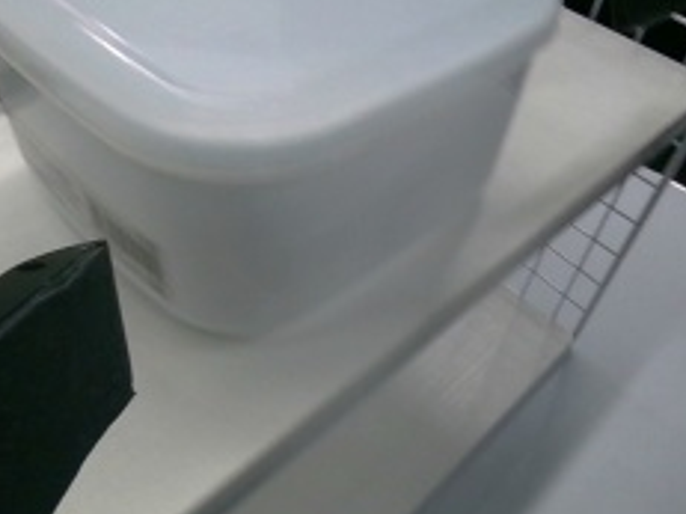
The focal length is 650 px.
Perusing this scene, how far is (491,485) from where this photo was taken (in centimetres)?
34.6

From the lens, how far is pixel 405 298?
178 mm

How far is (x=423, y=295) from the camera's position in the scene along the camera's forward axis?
7.06 inches

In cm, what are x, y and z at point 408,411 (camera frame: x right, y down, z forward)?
(3.7, 8.7, 35.9)

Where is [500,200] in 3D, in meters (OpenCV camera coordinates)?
(0.052, -0.019, 0.211)

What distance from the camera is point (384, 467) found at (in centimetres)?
33.5

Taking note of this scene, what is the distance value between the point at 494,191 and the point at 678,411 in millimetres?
264

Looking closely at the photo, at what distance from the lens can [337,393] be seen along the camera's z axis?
156mm

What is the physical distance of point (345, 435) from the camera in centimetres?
34.7

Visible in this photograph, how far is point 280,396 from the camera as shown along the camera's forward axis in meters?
0.153

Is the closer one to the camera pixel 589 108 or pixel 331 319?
pixel 331 319

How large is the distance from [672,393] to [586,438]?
7.4cm

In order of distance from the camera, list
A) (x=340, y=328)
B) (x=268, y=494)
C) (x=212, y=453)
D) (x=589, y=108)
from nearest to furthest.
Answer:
1. (x=212, y=453)
2. (x=340, y=328)
3. (x=589, y=108)
4. (x=268, y=494)

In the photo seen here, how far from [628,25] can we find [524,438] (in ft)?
0.807

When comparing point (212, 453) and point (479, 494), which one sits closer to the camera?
point (212, 453)

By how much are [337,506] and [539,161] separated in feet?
0.649

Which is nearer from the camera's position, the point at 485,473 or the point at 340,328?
the point at 340,328

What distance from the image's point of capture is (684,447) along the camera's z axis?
37.0 cm

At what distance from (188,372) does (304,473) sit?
0.195m

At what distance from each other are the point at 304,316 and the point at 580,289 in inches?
13.21

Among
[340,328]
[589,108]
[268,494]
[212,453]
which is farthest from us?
[268,494]

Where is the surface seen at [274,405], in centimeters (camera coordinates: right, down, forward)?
(-1.6, 3.5, 15.1)

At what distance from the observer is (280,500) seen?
0.320m
